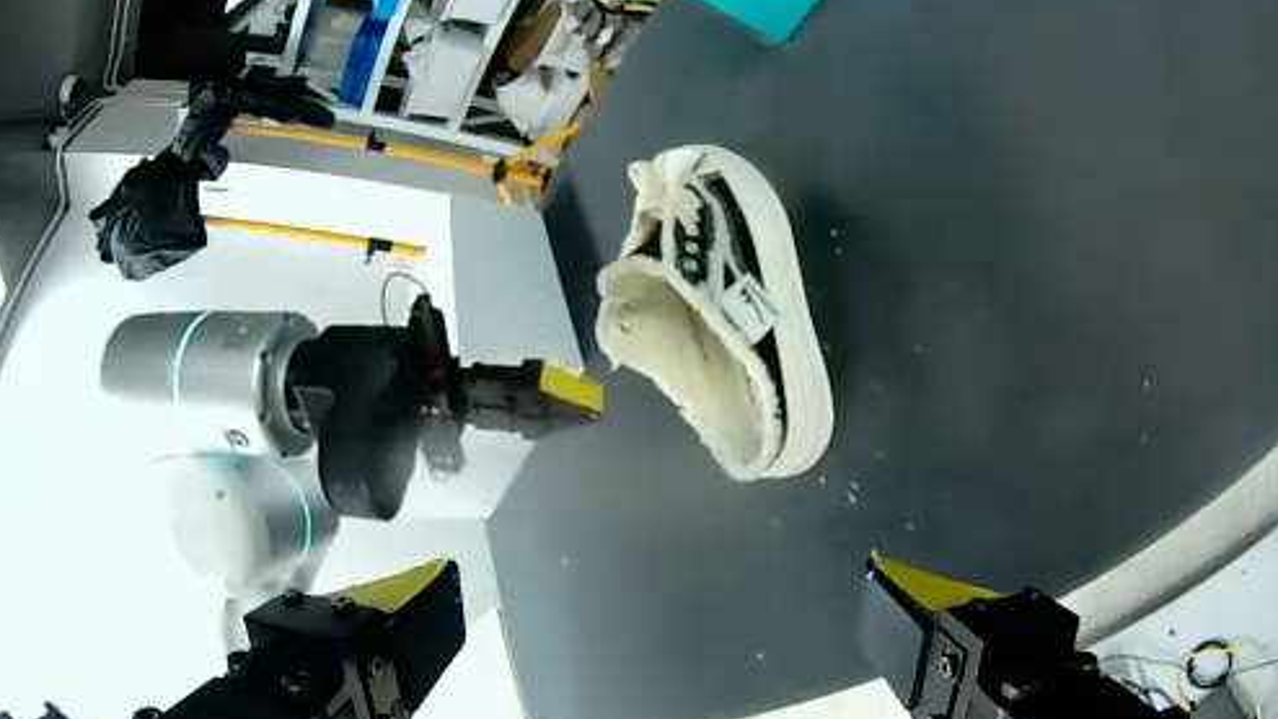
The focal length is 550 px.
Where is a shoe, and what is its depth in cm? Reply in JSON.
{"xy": [704, 314], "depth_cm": 30.2}
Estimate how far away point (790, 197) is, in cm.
36.4
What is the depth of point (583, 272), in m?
0.614
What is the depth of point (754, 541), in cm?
36.6
